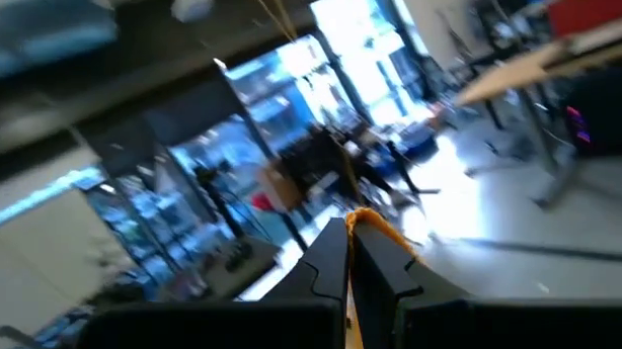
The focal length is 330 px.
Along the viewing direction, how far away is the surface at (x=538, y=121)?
2269 millimeters
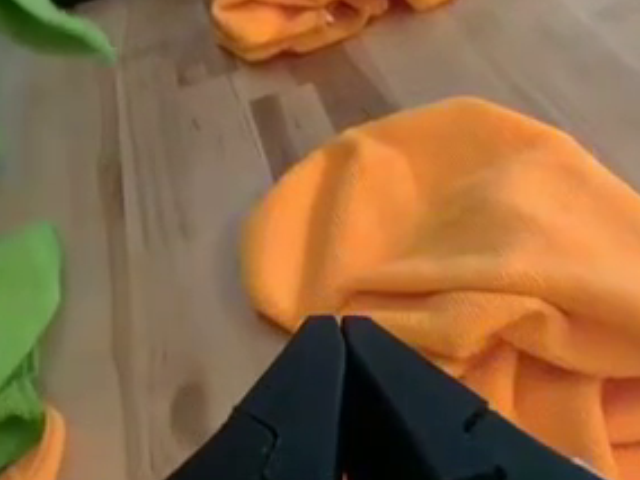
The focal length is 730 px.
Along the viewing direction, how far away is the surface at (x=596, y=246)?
301 millimeters
